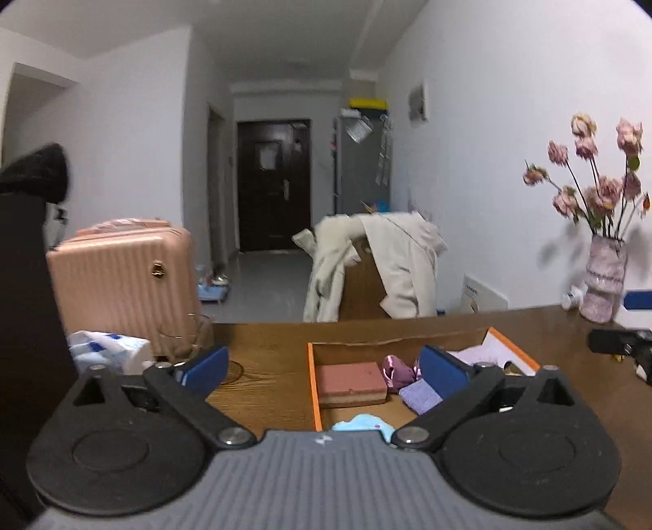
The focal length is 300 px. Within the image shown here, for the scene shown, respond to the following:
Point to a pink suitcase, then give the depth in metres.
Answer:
(122, 285), 0.441 metres

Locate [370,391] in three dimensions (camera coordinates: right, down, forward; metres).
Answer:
(0.064, 0.169, 0.405)

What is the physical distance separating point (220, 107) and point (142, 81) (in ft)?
4.833

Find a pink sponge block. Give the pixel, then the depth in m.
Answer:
[351, 381], 0.421 m

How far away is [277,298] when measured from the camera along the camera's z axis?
2.891 meters

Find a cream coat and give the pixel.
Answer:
(405, 261)

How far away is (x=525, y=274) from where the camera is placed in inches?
42.45

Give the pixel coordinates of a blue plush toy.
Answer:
(363, 424)

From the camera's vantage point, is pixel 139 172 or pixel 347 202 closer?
pixel 139 172

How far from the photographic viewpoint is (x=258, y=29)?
2.259 metres

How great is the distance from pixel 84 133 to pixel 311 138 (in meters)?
3.273

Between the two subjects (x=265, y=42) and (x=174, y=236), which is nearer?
(x=174, y=236)

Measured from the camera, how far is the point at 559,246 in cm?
86.7

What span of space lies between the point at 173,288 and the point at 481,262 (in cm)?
145.2

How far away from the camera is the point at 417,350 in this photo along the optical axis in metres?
0.477

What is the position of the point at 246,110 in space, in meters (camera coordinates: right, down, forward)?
(-1.236, -2.548, 4.187)

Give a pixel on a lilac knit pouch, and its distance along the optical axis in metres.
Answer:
[420,398], 0.381 metres

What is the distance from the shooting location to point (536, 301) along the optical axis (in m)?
1.009

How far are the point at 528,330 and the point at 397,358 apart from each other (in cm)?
41.9

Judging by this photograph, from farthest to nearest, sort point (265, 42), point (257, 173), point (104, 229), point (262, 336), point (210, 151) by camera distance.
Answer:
1. point (257, 173)
2. point (210, 151)
3. point (265, 42)
4. point (262, 336)
5. point (104, 229)

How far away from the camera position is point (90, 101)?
1.998 m

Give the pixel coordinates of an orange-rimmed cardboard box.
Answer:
[312,381]

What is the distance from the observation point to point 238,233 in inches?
186.41
